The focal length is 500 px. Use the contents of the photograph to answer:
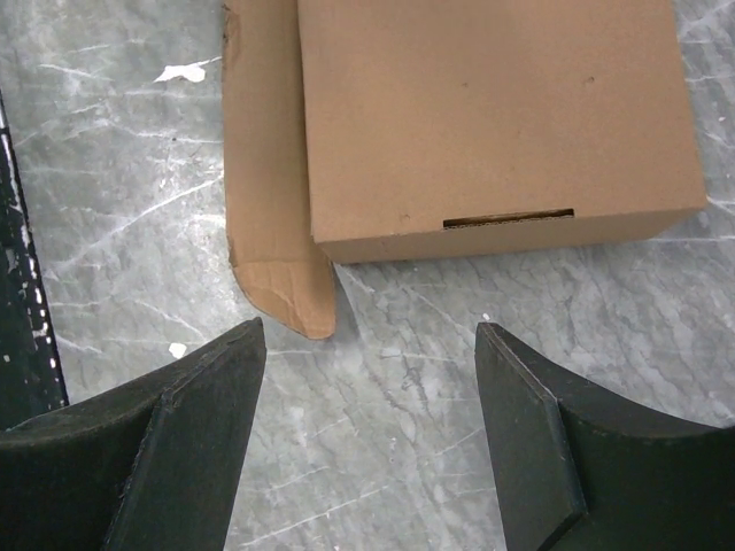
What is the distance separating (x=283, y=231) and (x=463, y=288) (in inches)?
4.28

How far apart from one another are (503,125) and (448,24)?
5.9 centimetres

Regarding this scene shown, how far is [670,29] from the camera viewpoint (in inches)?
9.02

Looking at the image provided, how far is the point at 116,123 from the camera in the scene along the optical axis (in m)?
0.326

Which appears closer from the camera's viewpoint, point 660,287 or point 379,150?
point 379,150

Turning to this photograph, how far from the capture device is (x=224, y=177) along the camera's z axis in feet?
0.936

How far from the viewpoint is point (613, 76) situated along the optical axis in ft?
0.750

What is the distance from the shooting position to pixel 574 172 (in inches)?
8.84

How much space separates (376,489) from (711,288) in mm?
219

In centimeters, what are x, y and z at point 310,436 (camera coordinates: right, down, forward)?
(-3.2, 9.2, 28.5)

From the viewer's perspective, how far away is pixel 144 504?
7.9 cm

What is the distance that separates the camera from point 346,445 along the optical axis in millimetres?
282

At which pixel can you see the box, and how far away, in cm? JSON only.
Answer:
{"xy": [492, 115], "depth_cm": 23.2}

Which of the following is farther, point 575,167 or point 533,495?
point 575,167

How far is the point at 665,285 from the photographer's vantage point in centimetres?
27.3

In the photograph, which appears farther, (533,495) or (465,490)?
(465,490)

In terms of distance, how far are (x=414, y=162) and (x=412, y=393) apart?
12.9 cm

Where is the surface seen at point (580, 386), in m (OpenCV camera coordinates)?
(0.039, 0.020, 0.090)
